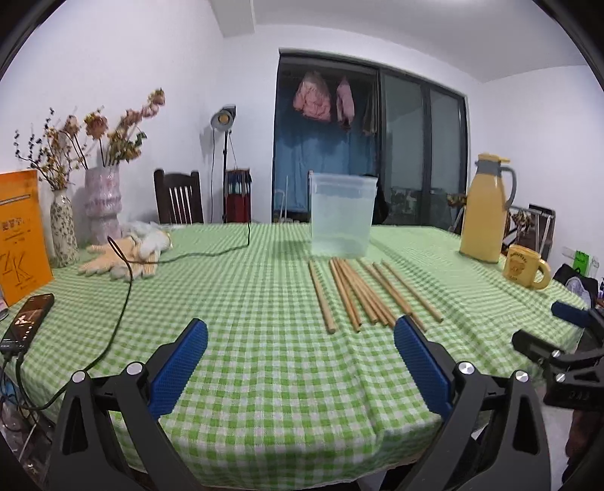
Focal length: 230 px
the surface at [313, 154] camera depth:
124.4 inches
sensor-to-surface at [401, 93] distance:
76.1 inches
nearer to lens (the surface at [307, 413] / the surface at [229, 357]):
the surface at [307, 413]
